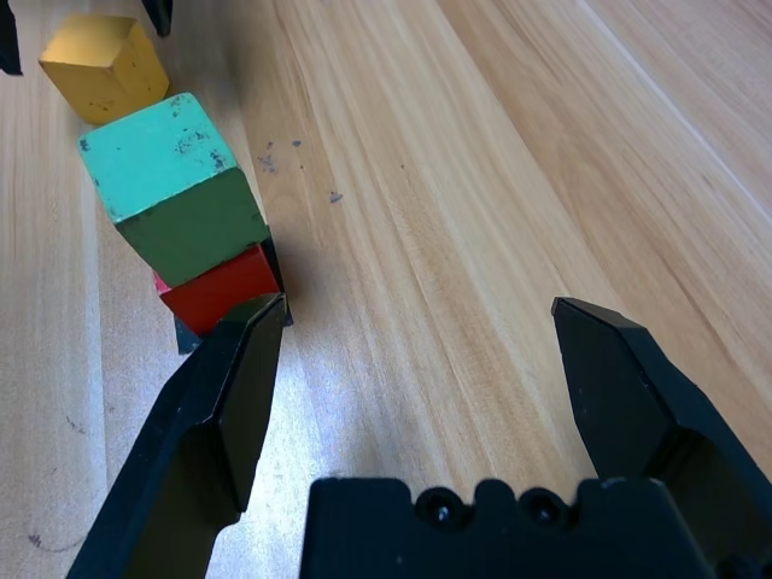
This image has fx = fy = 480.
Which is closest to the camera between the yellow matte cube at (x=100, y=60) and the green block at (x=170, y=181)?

the green block

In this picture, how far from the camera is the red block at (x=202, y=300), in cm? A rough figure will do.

18 cm

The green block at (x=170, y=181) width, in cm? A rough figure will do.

4 cm

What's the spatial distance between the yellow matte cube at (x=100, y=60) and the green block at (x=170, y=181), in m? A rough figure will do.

0.14 m

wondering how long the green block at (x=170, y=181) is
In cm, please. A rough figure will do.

6 cm

